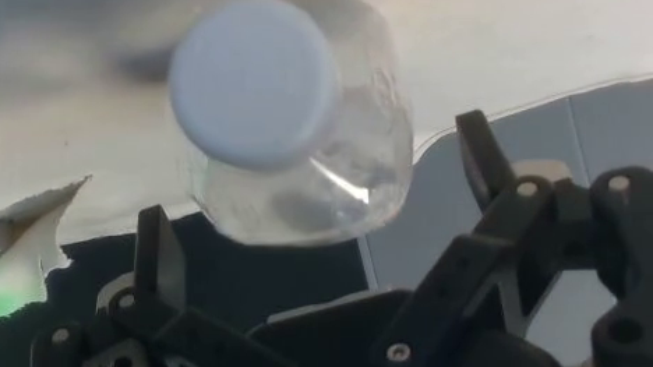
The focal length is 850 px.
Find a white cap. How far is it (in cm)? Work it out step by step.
Location: (254, 76)
Edge pixels: (225, 5), (283, 165)
Size in the image = √((283 - 225)² + (165 - 5)²) = 170 px
Physical size ≈ 3.2 cm
Distance = focal length · physical size / size in the image = 850 · 3.2 / 170 = 16.0 cm
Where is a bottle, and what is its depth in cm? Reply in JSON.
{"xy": [297, 148], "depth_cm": 16.2}
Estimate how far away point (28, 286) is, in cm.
60.4
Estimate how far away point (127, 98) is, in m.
0.288
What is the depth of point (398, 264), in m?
1.240
